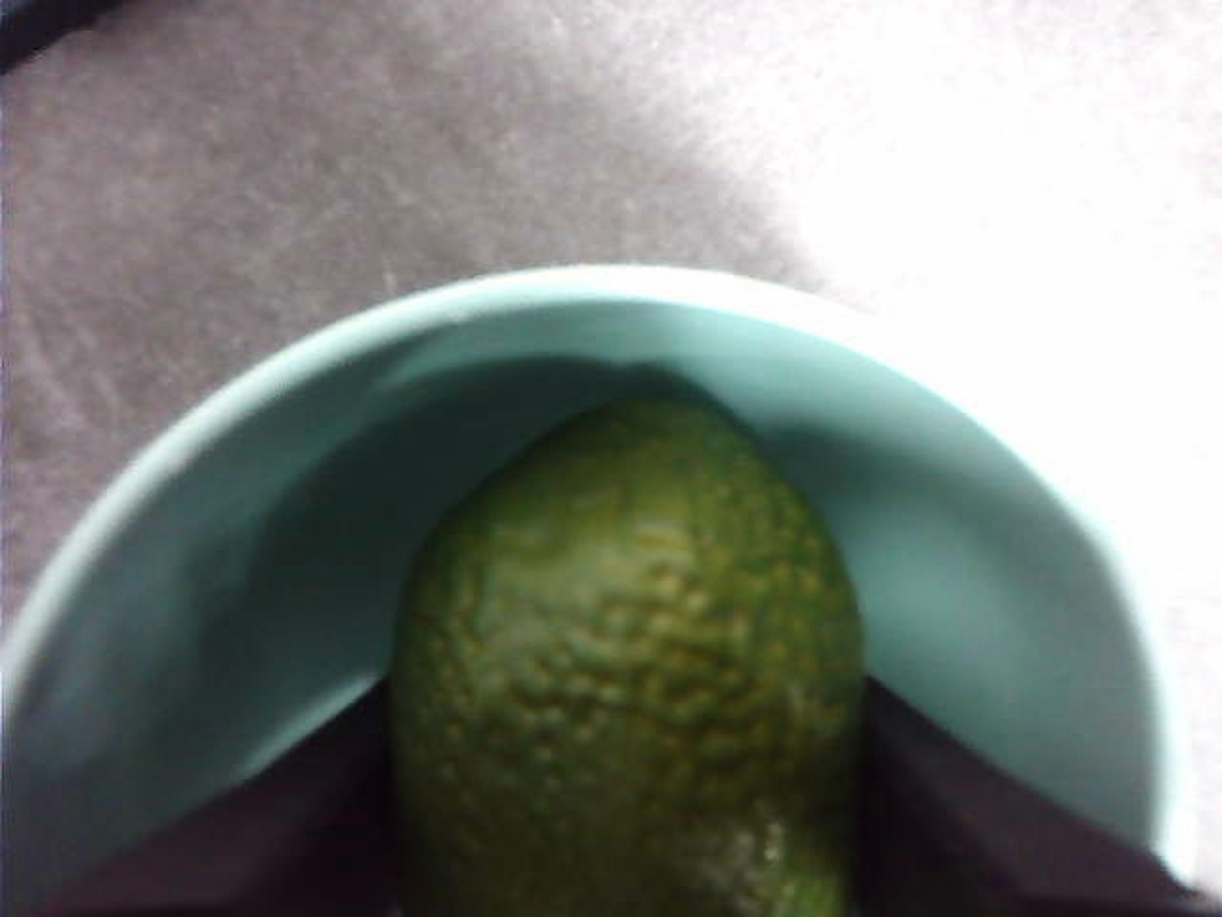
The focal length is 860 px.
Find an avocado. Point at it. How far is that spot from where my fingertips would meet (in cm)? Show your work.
Where the fingertips would meet: pixel (631, 667), depth ≈ 12.3 cm
Avocado: pixel (631, 679), depth ≈ 7.9 cm
Ahead = object depth - fingertip depth = 7.9 - 12.3 = -4.4 cm
Right of the fingertips ≈ 0.0 cm
Down from the fingertips ≈ -1.0 cm
Straight-line distance = √(ahead² + right² + down²) = √((-4.4)² + 0.0² + (-1.0)²) = 4.5 cm
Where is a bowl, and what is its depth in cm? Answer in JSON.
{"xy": [214, 610], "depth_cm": 9.6}
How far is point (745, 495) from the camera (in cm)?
9.4
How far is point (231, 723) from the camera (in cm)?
10.5
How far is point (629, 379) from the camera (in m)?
0.107
